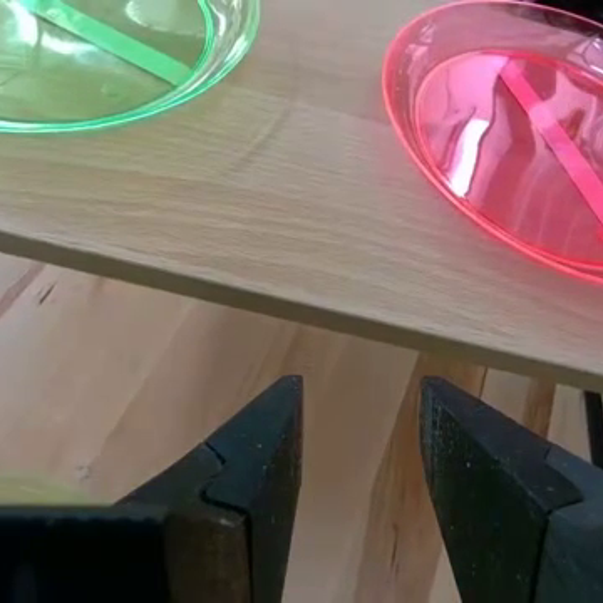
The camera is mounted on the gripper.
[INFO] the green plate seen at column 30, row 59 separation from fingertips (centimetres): 17.9
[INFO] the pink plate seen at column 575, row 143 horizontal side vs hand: right
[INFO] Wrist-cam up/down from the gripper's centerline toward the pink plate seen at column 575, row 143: up
